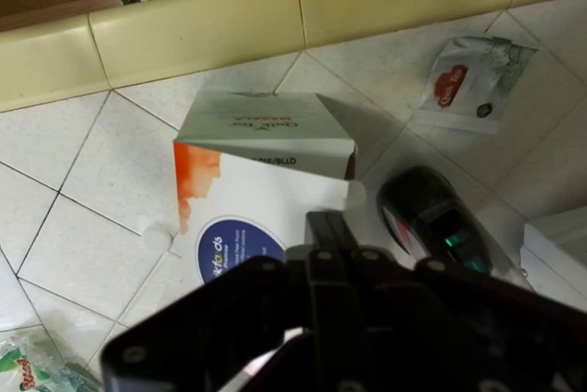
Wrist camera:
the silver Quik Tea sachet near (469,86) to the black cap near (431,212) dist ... 11 centimeters
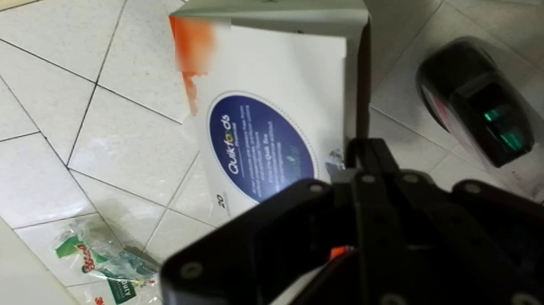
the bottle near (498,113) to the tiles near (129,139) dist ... 32 centimeters
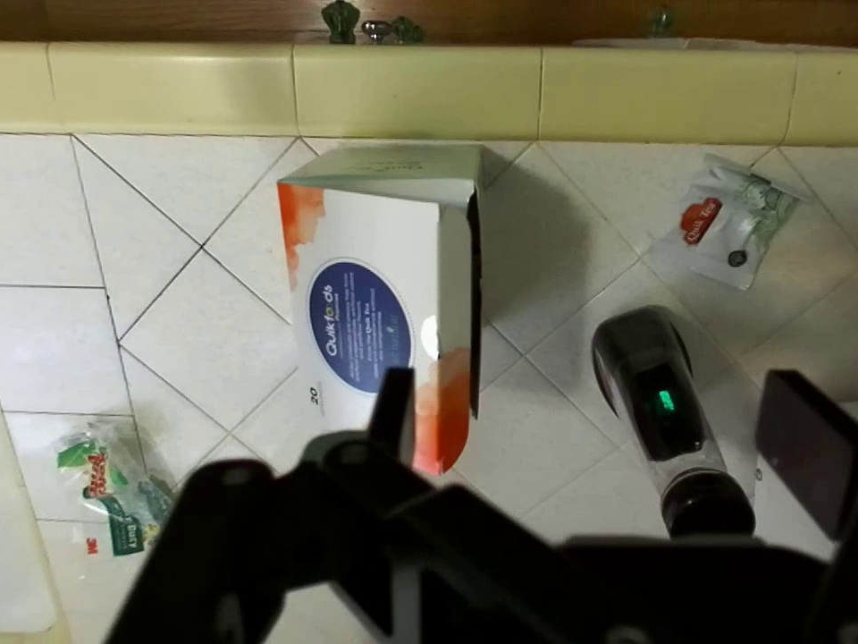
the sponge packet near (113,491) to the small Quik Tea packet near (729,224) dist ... 50 centimeters
